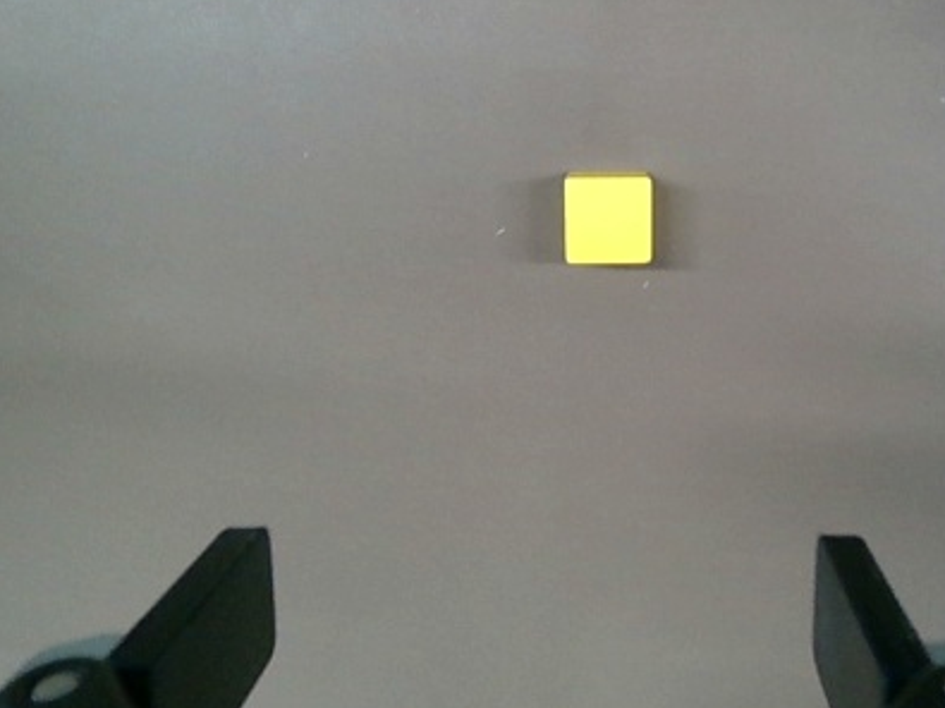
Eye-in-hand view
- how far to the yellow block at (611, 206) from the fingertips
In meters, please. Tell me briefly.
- Right now, the yellow block at (611, 206) is 0.373 meters from the gripper tips.
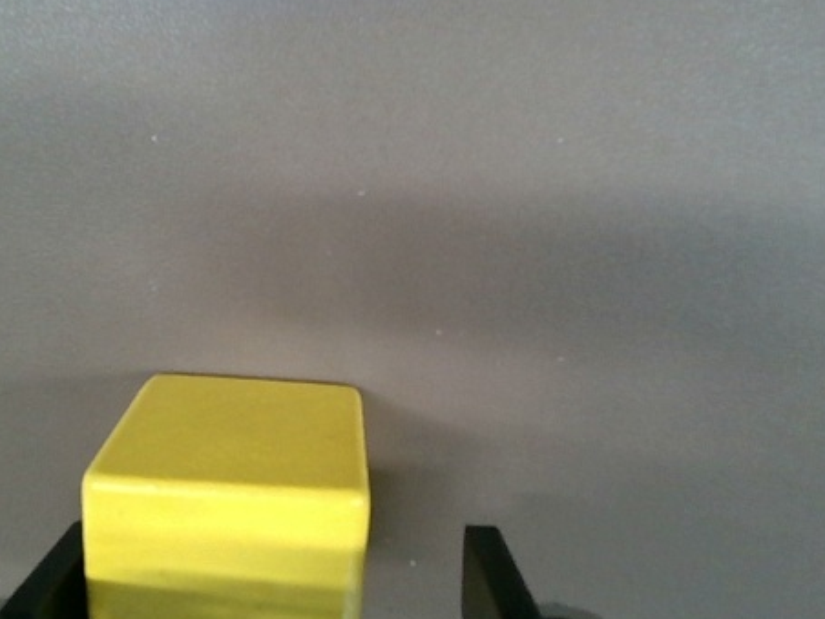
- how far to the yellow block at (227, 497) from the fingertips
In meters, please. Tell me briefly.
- Right now, the yellow block at (227, 497) is 0.048 meters from the gripper tips.
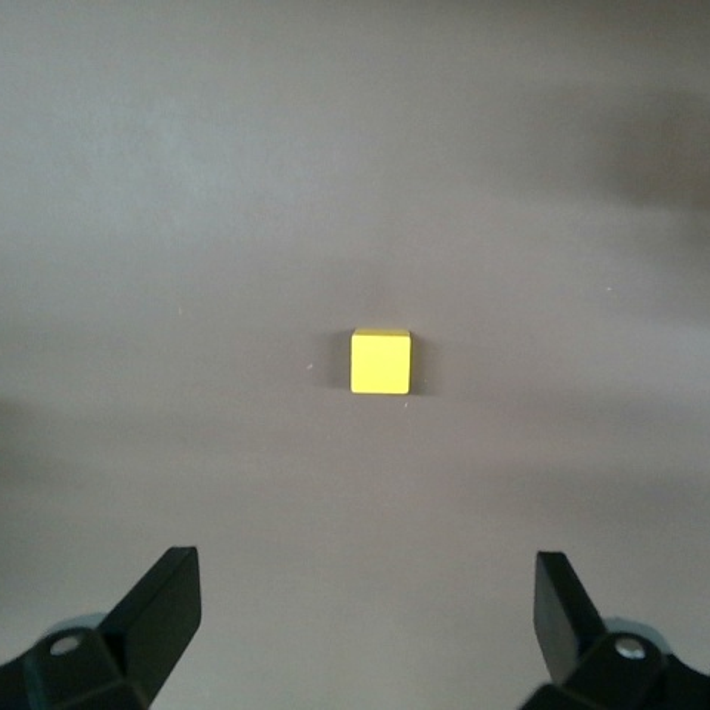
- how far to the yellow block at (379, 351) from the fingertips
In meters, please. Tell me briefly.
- Right now, the yellow block at (379, 351) is 0.329 meters from the gripper tips.
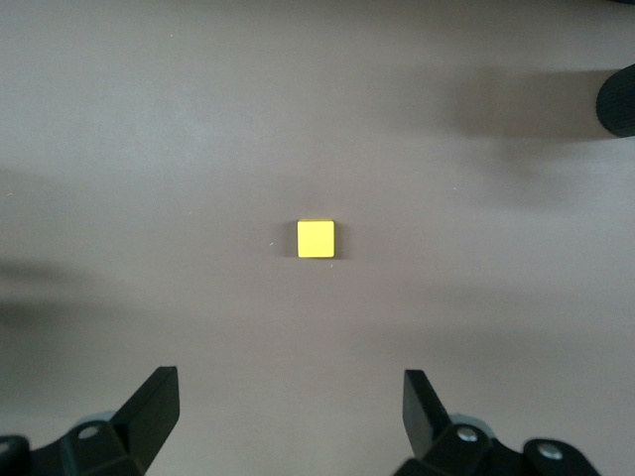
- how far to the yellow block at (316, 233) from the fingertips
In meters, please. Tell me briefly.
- Right now, the yellow block at (316, 233) is 0.373 meters from the gripper tips.
